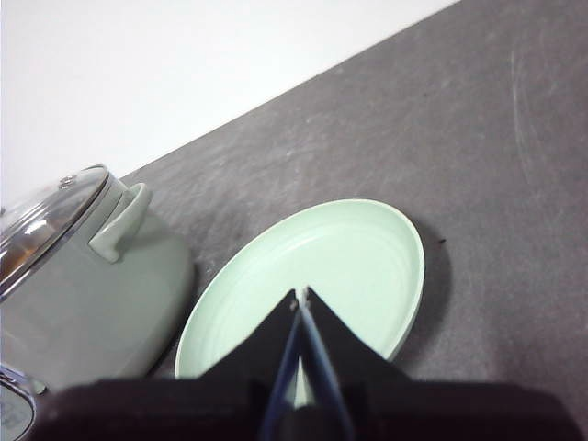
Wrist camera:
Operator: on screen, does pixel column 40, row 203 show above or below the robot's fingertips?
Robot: Above.
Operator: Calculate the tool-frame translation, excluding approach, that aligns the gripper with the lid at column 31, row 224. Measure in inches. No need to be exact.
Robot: 11 in left, 4 in down.
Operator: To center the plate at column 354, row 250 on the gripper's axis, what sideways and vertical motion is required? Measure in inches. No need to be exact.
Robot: 2 in right, 3 in down.
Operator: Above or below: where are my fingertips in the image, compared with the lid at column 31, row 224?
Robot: Below.
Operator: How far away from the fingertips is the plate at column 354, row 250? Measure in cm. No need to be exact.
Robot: 20 cm.
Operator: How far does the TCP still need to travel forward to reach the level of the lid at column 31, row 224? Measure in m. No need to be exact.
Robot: 0.29 m.
